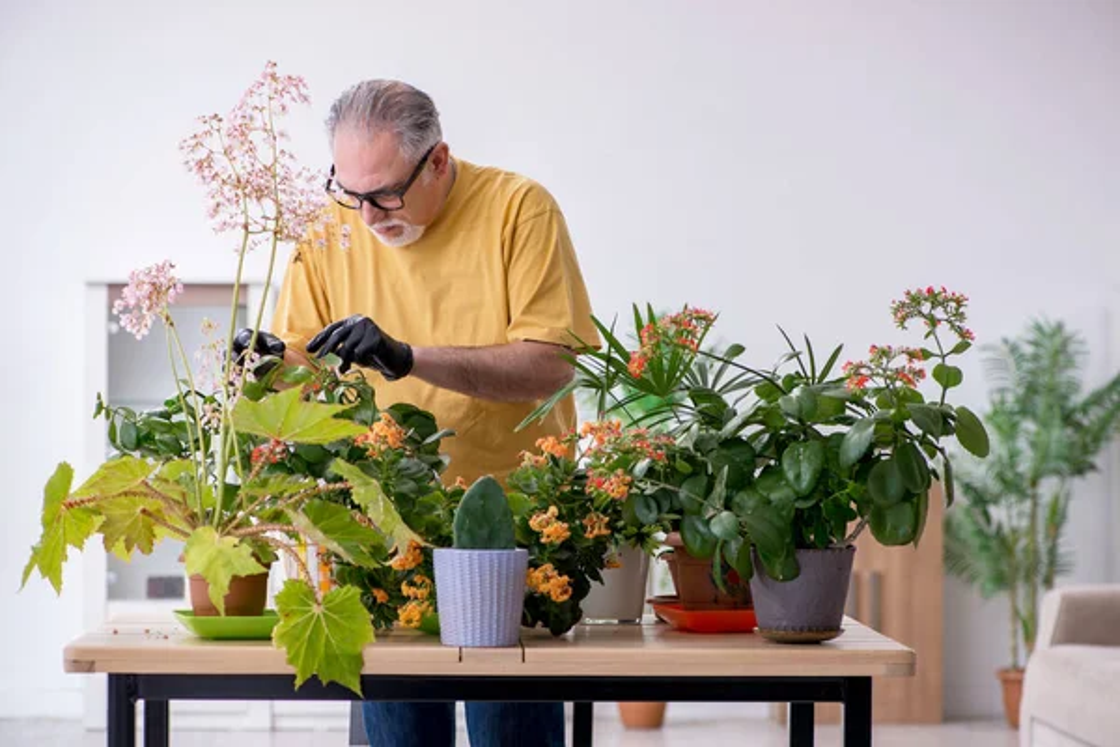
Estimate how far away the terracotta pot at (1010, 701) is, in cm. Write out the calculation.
Opposite edges: (1016, 667), (1009, 727)
Physical size ≈ 24.2 cm
Size in pixels = √((1016 − 1009)² + (727 − 667)²) = 60 px
Focal length ≈ 1440 px
Depth = focal length × physical size ÷ size in pixels = 1440 × 24.2 ÷ 60 = 580.8 cm
